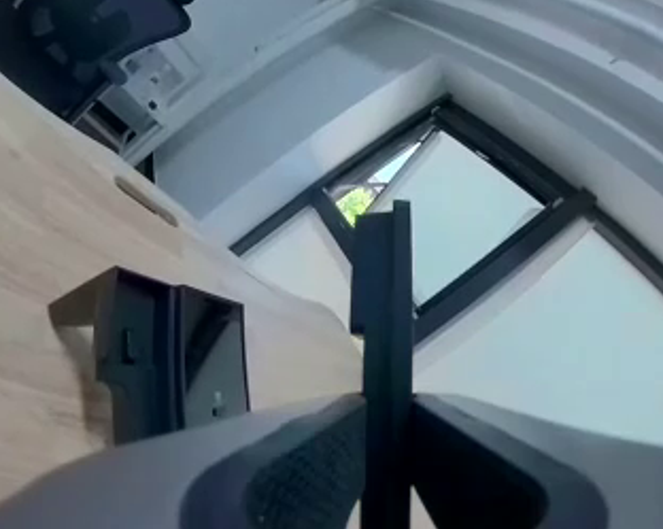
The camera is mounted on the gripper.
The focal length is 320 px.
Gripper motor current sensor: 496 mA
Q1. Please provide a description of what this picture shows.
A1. A two-fingered gripper holds a dark, elongated object upright above a light wooden surface on which a black, angular object stands, with a dark-framed window and a chair in the background.

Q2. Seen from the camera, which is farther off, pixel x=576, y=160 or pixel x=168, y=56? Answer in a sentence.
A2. I think pixel x=168, y=56.

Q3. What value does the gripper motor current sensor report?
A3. 496 mA

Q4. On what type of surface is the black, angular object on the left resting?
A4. A light wooden tabletop

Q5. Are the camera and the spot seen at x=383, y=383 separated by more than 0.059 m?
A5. yes

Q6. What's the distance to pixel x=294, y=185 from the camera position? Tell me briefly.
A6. About 1.53 m from the camera.

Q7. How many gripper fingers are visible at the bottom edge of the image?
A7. Two fingers

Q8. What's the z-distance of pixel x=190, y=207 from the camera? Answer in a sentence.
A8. Its depth is about 1.52 m.

